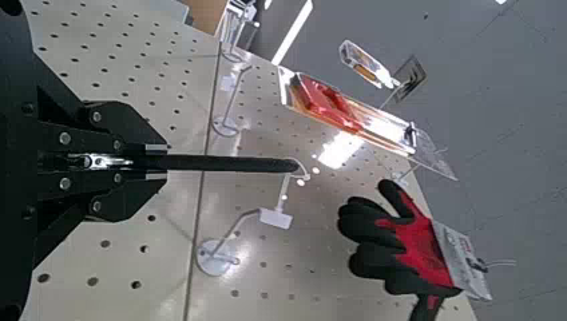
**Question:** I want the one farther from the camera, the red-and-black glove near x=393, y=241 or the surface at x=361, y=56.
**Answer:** The surface at x=361, y=56.

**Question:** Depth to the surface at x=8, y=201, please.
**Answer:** 2.5 inches.

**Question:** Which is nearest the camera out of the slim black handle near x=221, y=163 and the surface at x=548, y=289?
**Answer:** The slim black handle near x=221, y=163.

